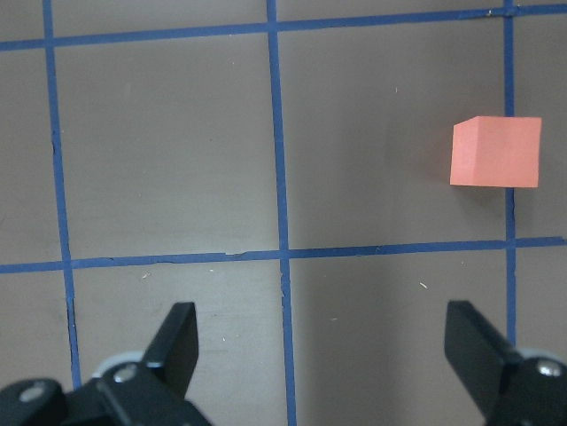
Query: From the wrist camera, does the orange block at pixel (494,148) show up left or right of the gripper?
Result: I'm going with right.
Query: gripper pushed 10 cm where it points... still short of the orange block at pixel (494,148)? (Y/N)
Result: Y
